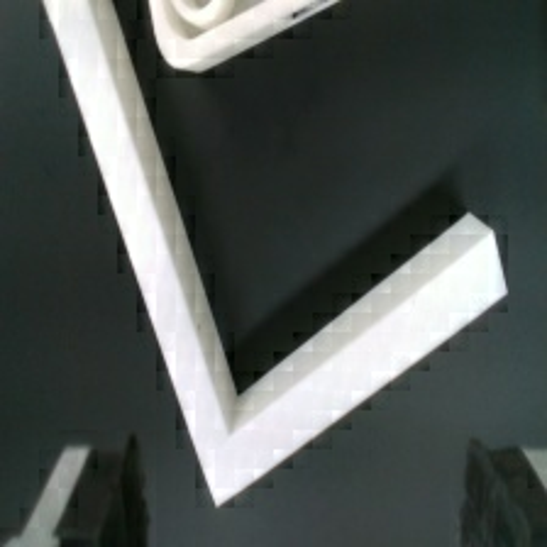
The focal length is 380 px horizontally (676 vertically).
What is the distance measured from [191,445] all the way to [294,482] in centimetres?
6.9

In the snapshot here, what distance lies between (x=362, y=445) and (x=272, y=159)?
117 mm

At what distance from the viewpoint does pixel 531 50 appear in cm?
20.7

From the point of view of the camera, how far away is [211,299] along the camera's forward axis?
0.237 meters

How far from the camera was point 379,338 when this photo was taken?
0.206m

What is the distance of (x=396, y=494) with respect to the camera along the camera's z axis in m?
0.249

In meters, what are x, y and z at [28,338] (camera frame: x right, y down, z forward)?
(-0.160, 0.025, 0.249)

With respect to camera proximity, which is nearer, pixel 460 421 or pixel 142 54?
pixel 142 54

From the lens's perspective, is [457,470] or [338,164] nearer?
[338,164]

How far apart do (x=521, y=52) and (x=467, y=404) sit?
0.117m

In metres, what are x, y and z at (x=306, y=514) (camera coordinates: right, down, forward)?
(0.019, 0.091, 0.256)

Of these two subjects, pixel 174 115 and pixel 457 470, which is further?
pixel 457 470

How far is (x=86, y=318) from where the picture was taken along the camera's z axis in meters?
0.244

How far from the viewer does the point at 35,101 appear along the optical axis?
227 mm

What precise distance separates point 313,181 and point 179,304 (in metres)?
0.085

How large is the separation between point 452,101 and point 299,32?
3.44 inches

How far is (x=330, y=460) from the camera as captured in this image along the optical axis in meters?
0.249

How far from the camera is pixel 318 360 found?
0.692ft

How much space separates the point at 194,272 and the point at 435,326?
0.444 feet

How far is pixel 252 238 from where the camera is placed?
0.231 metres

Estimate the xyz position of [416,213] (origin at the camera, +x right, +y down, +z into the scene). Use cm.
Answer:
(8.0, -1.8, 22.3)
